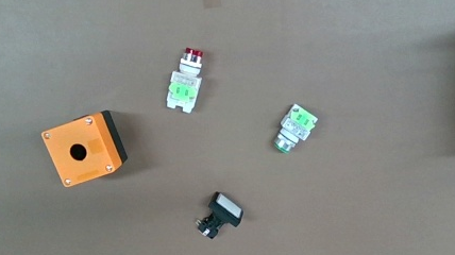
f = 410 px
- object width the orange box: 9 cm.
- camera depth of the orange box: 52 cm.
